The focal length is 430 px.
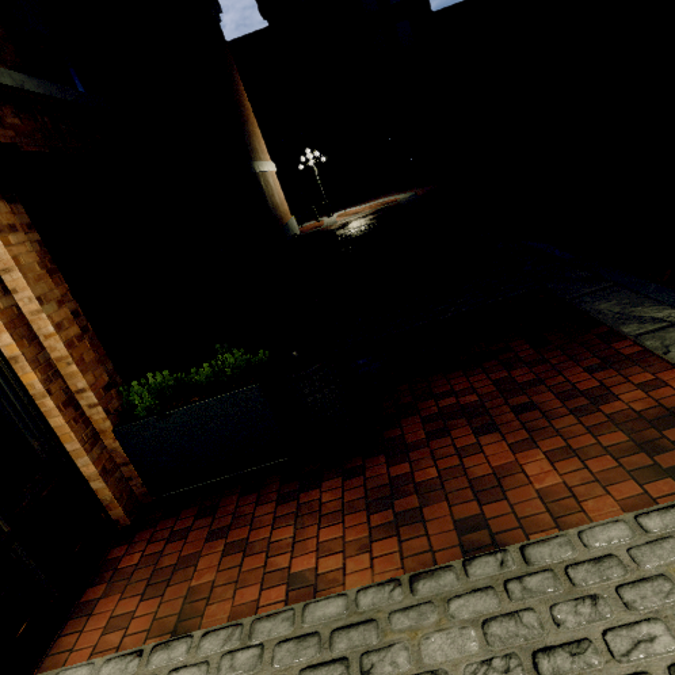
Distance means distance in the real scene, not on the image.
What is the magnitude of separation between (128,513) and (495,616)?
3411mm

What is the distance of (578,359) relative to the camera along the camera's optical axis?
411 centimetres

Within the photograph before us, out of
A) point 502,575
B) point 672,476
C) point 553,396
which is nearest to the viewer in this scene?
point 502,575

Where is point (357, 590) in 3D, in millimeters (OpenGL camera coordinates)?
(129, -1548, -2744)

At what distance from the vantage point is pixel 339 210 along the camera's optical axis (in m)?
26.8

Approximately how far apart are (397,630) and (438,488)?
106cm

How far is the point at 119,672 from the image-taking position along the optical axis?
2824 millimetres

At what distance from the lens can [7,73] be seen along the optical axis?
4.26m

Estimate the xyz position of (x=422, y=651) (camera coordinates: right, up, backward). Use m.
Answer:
(0.44, -1.61, -2.30)

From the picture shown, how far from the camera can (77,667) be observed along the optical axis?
2.97 m

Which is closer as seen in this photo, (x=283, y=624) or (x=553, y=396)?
(x=283, y=624)

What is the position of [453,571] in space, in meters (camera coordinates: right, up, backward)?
(0.70, -1.38, -2.63)

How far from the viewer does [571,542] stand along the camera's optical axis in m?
2.52

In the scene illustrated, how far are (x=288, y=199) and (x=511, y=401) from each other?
3649 cm

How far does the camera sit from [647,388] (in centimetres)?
346

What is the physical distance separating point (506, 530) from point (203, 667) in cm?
198

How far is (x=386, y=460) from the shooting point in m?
3.78

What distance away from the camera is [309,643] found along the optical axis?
2.56 metres

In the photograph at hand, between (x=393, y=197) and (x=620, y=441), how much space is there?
72.2ft

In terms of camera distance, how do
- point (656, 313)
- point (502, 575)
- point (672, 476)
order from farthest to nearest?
point (656, 313)
point (672, 476)
point (502, 575)

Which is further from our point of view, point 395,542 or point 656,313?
point 656,313

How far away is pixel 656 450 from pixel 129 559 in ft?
13.6

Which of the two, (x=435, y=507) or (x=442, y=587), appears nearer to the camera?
(x=442, y=587)
